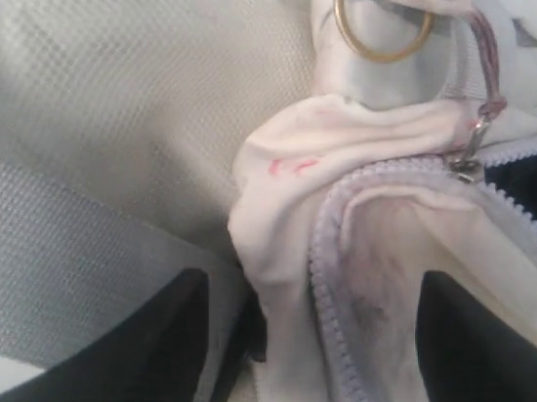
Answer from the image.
1. Is the separation between the zipper slider at (x=467, y=159) and the tool tip below 3 centimeters? (Y/N)
N
